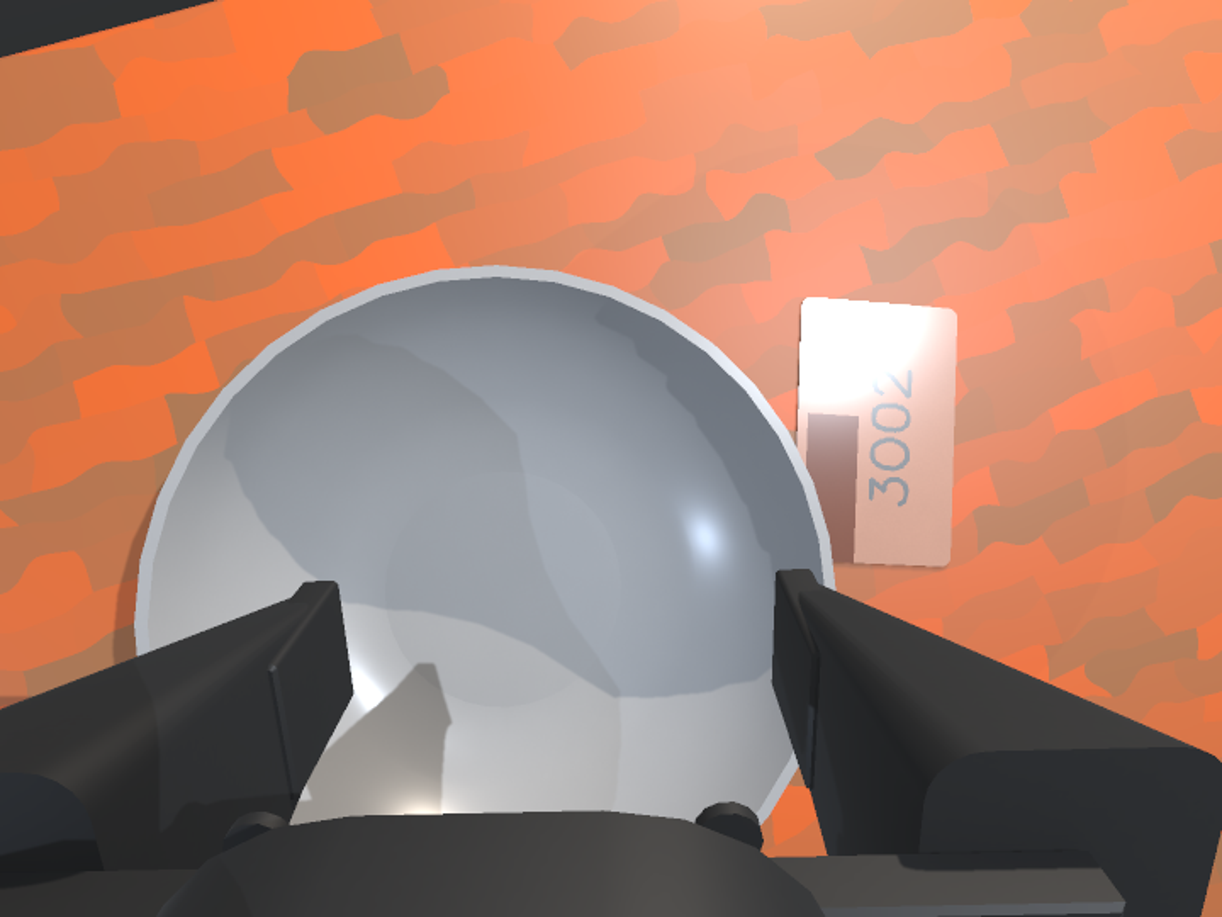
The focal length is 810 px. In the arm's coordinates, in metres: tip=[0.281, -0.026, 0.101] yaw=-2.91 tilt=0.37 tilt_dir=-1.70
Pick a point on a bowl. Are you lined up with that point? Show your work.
Bowl: at (506, 545)
Going straight down, the gripper lands at: (535, 563)
Offset right in the picture ~ -0.008 m
Offset up in the picture ~ 0.006 m
Picture right, in the arm's axes = (cos(yaw), sin(yaw)) = (cos(-2.91), sin(-2.91)) = (-0.973, -0.230)
Picture up, in the arm's axes = (-sin(yaw), cos(yaw)) = (0.230, -0.973)
Move = offset right * picture right + offset up * picture up = -0.008 * (-0.973, -0.230) + 0.006 * (0.230, -0.973) = (0.009, -0.004) m
Target = tip + move = (0.281, -0.026) + (0.009, -0.004) = (0.290, -0.030) m
Length of the move = sqrt(0.009**2 + (-0.004)**2) = 0.010 m
Lined up (within 0.02 m)? 0.010 < 0.02, so yes
